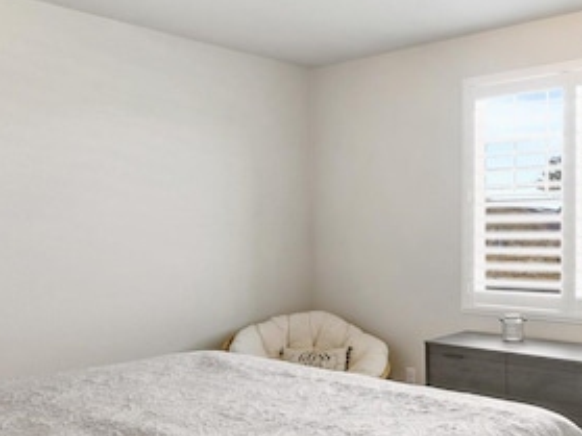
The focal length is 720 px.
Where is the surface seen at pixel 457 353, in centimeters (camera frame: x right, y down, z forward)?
(89, 72, 372)

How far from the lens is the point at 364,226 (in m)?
4.82

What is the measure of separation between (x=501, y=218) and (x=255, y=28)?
1.78 metres

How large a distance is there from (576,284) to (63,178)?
9.09 feet

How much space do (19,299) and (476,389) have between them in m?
2.36

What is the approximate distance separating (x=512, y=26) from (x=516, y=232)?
3.84 feet

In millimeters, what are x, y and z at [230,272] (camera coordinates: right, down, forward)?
(-369, 350, 4683)

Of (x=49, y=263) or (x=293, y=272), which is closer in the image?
(x=49, y=263)

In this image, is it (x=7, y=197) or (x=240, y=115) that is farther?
(x=240, y=115)

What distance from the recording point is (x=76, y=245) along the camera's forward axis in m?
4.01

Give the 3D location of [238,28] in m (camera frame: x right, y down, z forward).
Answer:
(-0.28, -1.08, 4.23)

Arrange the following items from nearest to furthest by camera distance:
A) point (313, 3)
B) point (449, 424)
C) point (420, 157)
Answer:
point (449, 424), point (313, 3), point (420, 157)

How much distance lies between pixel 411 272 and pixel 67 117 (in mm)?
2182

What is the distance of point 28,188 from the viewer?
3.85 meters

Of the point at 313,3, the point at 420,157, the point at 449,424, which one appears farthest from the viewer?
the point at 420,157

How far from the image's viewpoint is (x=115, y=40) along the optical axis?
4.20m

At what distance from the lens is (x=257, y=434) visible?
1.94 metres

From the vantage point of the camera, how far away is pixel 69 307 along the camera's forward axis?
3.97 meters

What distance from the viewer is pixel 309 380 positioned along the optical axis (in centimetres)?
255

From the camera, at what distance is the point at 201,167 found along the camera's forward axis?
4545 millimetres

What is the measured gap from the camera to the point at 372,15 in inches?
154

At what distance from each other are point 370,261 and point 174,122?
1526 mm

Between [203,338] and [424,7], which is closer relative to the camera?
[424,7]
